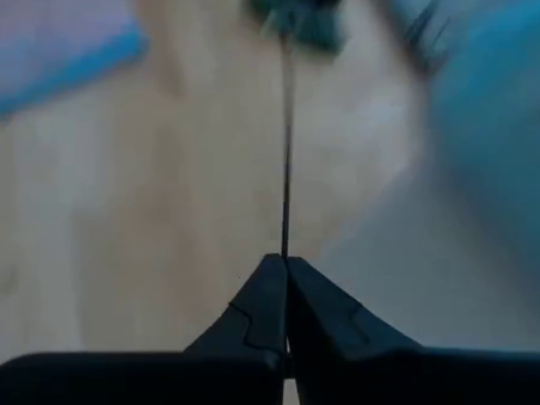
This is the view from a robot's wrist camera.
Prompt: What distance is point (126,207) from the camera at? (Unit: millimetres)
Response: About 369 mm.

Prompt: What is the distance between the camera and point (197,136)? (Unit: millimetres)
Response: About 440 mm.

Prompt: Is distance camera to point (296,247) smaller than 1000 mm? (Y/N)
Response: Y.

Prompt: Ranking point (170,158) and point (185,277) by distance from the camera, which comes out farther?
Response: Point (170,158).

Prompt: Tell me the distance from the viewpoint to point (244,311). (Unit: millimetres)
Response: About 72 mm.

